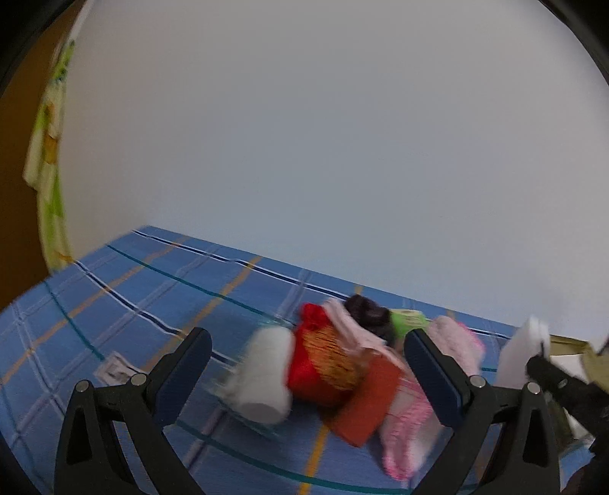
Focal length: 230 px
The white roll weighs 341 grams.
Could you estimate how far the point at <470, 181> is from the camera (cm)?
22.9 centimeters
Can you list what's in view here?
A black gripper, a patterned blue cloth, a white roll, a heap of colourful fabric-like items, a pale wall, a patterned curtain and part of a box-like container at the right.
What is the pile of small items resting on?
A blue cloth
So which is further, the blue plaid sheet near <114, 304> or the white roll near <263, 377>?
the blue plaid sheet
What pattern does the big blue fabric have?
Plaid, with crossing stripes
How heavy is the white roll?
The white roll weighs 341 grams.
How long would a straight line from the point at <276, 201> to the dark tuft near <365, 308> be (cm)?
19.2 centimeters
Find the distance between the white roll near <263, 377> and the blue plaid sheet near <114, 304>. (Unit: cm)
23.0 centimeters
